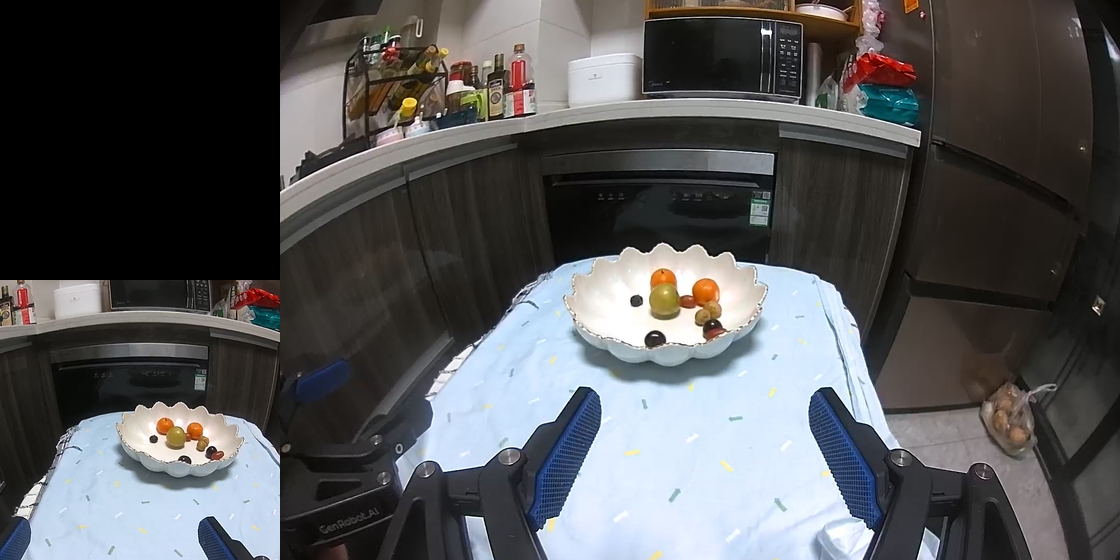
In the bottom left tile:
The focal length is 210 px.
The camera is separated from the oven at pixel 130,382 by 0.758 meters.
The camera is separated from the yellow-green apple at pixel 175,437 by 0.465 meters.
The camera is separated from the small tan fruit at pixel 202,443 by 0.466 meters.
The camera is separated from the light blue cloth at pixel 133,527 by 0.281 meters.
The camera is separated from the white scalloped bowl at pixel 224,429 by 0.491 meters.
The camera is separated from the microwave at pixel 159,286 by 0.760 meters.
